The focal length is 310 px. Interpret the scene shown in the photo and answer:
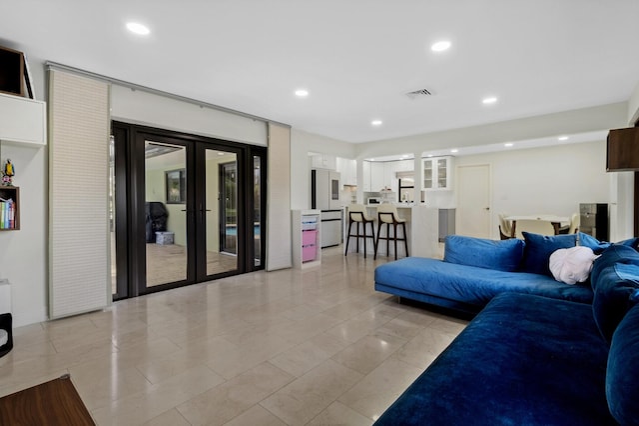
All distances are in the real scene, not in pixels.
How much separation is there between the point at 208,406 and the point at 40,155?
9.68 feet

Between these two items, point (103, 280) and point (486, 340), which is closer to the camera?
point (486, 340)

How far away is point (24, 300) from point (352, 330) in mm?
3145

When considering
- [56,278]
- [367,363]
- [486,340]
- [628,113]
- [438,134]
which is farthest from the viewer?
[438,134]

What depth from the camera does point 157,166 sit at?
4.04 meters

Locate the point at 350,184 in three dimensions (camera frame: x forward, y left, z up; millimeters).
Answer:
(8547, -873, 790)

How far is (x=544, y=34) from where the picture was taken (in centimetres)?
250

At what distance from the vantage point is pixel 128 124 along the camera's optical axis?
371 cm

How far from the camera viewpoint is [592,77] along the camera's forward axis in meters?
3.33

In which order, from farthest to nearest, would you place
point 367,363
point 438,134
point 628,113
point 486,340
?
1. point 438,134
2. point 628,113
3. point 367,363
4. point 486,340

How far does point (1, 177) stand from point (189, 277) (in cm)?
225

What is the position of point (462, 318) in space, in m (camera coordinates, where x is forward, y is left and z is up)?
(3.11, -1.45, -1.06)

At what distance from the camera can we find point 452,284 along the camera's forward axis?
9.92 ft

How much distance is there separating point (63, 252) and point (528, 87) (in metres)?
5.40

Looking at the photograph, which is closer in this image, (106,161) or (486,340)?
(486,340)

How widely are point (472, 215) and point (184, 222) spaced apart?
23.5 ft

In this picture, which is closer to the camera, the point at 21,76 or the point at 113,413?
the point at 113,413

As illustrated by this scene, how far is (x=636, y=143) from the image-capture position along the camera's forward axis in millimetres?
1952

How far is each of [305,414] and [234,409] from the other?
41 cm

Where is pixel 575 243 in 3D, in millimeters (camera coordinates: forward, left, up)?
(3174, -2641, -314)

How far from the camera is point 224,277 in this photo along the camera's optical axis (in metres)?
4.76

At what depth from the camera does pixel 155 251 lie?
13.3 feet

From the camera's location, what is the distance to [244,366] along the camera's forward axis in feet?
7.29
